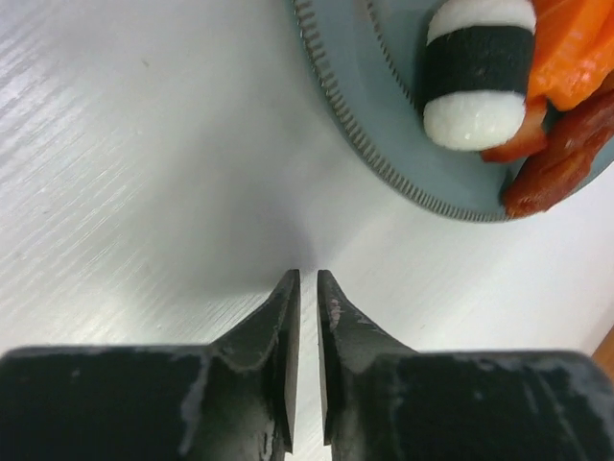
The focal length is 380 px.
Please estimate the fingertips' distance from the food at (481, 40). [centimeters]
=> approx. 10 cm
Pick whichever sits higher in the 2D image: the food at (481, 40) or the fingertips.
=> the food at (481, 40)
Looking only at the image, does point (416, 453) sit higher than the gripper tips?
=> no
